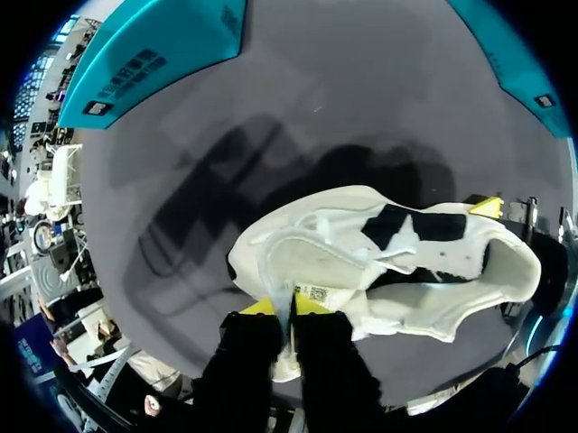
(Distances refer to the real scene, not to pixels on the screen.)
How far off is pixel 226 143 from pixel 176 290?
0.232 meters

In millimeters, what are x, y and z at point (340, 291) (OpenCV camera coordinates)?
(33, 44, 109)

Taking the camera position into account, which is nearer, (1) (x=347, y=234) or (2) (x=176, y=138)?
(1) (x=347, y=234)

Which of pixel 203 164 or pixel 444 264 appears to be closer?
pixel 444 264

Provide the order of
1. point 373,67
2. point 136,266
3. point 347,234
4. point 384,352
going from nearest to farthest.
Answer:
point 347,234 → point 373,67 → point 384,352 → point 136,266

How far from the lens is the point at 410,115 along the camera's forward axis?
5.74 inches

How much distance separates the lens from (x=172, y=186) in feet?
0.716

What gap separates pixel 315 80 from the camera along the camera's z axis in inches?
6.28

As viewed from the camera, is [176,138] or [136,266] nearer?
[176,138]

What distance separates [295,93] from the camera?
167 millimetres

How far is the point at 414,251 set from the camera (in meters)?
0.096

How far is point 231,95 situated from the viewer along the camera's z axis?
0.180 metres

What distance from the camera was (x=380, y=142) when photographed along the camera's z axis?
0.160 metres

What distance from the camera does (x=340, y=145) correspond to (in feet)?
0.556

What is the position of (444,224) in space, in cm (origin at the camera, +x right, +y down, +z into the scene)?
(10.6, 0.2, 9.7)

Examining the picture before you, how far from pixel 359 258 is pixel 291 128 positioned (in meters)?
0.140

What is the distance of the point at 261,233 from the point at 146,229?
0.225 m

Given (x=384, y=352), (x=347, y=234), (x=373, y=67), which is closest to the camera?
(x=347, y=234)

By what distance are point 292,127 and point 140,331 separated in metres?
0.600

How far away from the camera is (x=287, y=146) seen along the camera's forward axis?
0.591ft

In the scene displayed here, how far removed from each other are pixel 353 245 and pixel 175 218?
0.223 meters

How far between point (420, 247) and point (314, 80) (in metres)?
0.184

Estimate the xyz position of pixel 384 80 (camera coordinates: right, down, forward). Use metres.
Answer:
(0.104, -0.150, 0.143)
